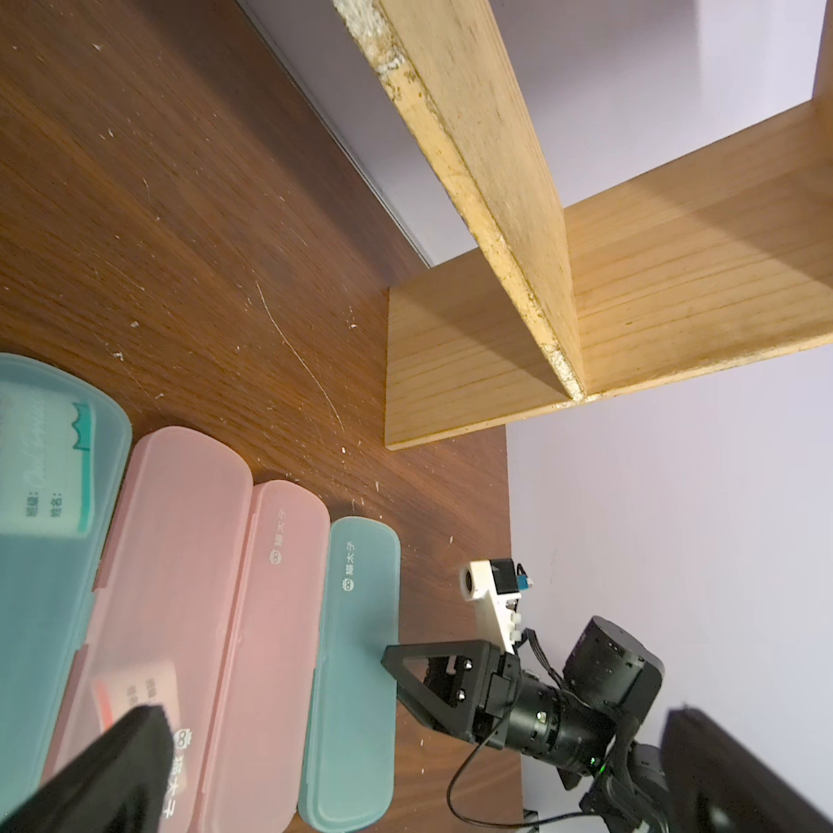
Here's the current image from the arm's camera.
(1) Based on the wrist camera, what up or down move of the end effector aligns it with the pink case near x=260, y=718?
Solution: Down 19.4 centimetres.
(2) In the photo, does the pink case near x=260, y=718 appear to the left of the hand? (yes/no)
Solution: Yes.
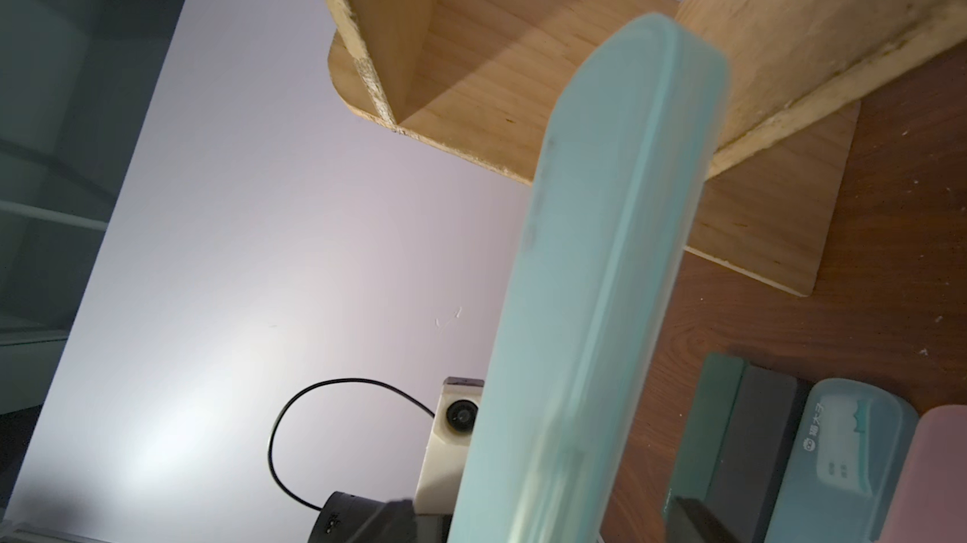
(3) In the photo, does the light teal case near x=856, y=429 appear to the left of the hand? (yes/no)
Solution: No.
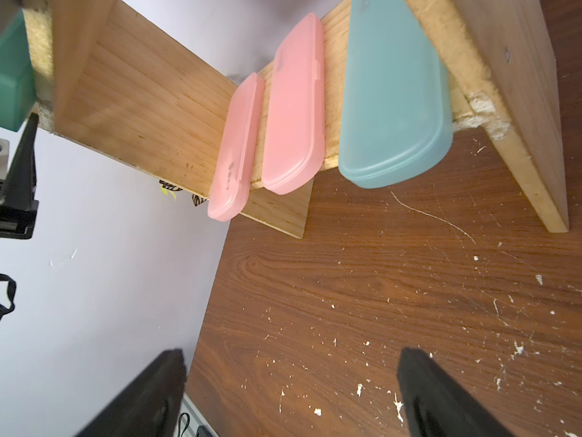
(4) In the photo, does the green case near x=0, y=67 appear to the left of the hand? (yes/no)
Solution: Yes.
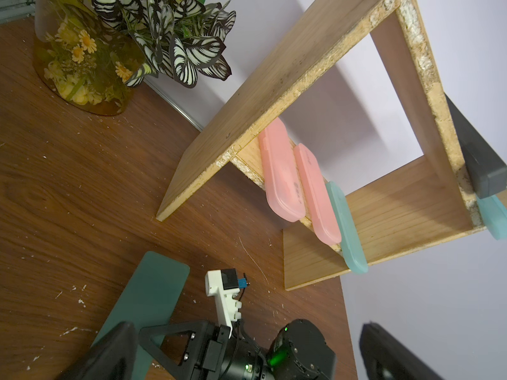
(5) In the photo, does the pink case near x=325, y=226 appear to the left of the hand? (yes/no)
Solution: No.
